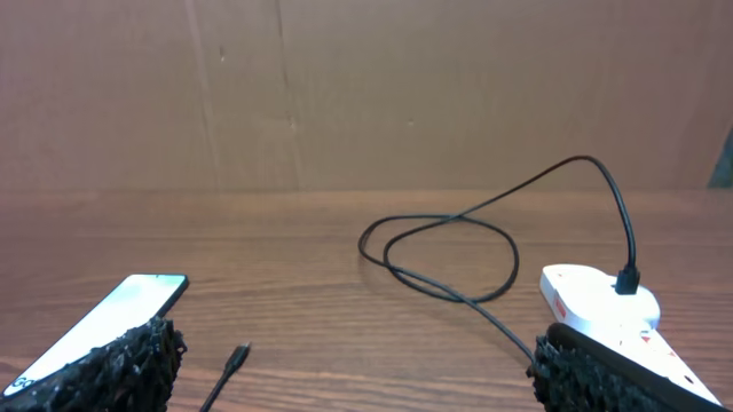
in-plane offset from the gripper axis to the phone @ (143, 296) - left 9.1 inches, then down 7.0 inches
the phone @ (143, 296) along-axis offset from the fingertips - 9.4 inches
